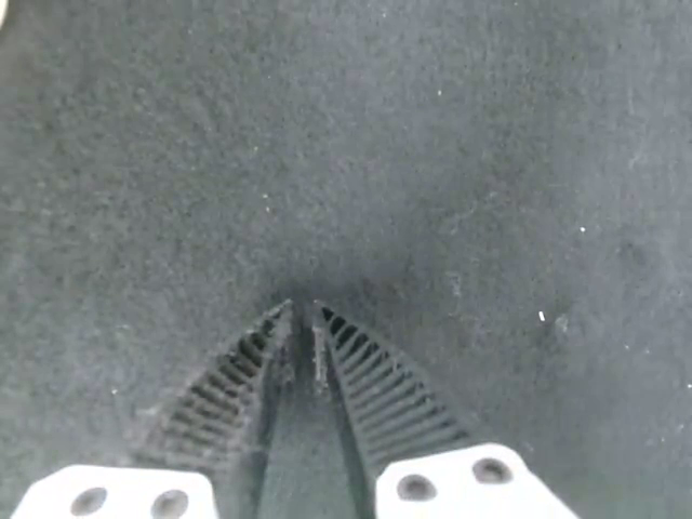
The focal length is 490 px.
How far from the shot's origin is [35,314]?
0.12m

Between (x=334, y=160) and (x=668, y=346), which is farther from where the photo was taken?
(x=668, y=346)

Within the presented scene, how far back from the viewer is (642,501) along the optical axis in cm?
15.9

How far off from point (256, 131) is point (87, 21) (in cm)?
4.7

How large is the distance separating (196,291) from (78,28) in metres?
0.07

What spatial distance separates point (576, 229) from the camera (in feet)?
0.49

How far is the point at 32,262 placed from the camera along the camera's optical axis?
0.395 ft

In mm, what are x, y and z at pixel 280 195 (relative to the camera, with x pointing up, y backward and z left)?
(15, -131, 16)

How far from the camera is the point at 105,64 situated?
0.12 meters

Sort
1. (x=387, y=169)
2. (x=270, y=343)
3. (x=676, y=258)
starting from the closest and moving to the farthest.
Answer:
(x=270, y=343) < (x=387, y=169) < (x=676, y=258)

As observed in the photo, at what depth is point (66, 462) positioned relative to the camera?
0.420 ft

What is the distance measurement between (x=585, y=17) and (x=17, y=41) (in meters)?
0.15

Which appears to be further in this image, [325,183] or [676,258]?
[676,258]

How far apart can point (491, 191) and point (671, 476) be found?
0.372 ft

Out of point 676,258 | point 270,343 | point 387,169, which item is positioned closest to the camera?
point 270,343

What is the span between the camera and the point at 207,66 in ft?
0.41

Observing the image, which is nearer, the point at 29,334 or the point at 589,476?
the point at 29,334

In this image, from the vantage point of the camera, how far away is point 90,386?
0.413 ft

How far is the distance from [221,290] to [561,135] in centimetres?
10.8

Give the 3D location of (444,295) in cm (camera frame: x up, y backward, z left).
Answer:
(-1.3, -14.2, -3.0)

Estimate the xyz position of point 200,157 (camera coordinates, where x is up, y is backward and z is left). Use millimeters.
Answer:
(24, -126, 36)

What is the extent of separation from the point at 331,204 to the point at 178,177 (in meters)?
0.04

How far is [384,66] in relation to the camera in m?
0.13
